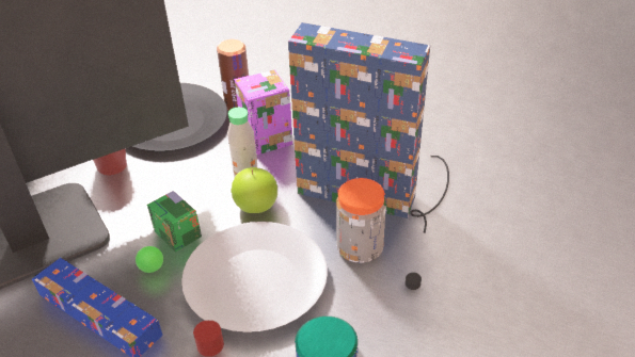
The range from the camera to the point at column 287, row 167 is 124.6 centimetres.
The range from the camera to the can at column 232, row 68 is 129.9 centimetres.
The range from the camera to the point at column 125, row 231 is 113.9 centimetres.
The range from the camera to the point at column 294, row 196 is 119.0 centimetres.
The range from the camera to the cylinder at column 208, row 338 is 93.9 centimetres.
